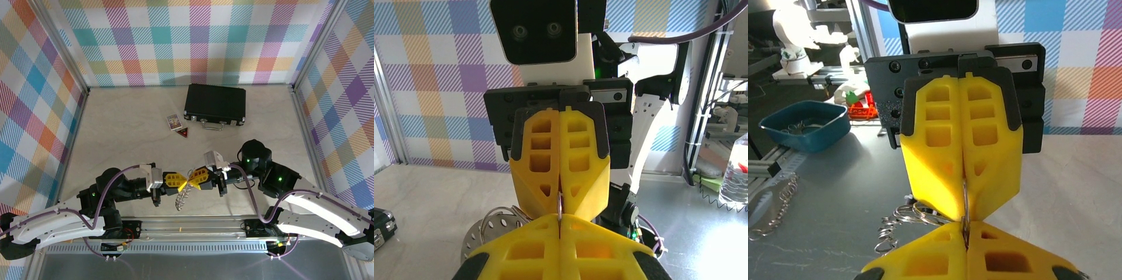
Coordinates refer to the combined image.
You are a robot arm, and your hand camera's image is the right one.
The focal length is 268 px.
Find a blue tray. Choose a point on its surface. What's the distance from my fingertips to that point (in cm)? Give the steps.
Where the fingertips would meet: at (966, 239), depth: about 9.3 cm
Blue tray: at (806, 125), depth: about 82.8 cm
Forward = object depth - fingertip depth = 82.8 - 9.3 = 73.5 cm
Right of the fingertips: about -48.9 cm
Down from the fingertips: about -7.8 cm
Straight-line distance = sqrt(forward^2 + right^2 + down^2) = sqrt(73.5^2 + (-48.9)^2 + (-7.8)^2) = 88.6 cm
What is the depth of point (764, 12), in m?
0.85
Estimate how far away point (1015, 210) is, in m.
0.51
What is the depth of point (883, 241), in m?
0.47
